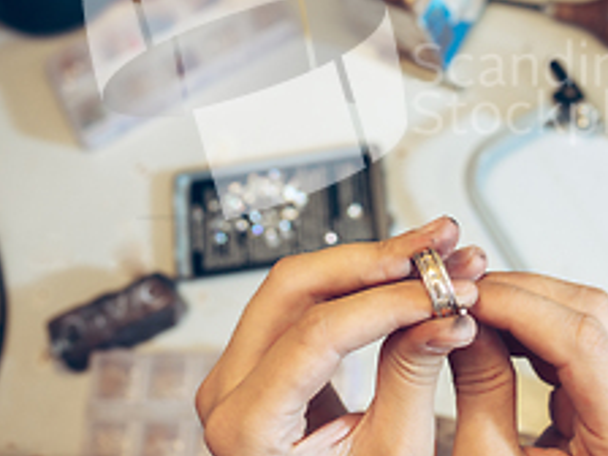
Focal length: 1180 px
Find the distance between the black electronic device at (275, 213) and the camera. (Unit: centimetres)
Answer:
Its depth is about 59.9 cm.
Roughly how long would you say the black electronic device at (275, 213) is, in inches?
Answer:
Best guess, 4.2 in.
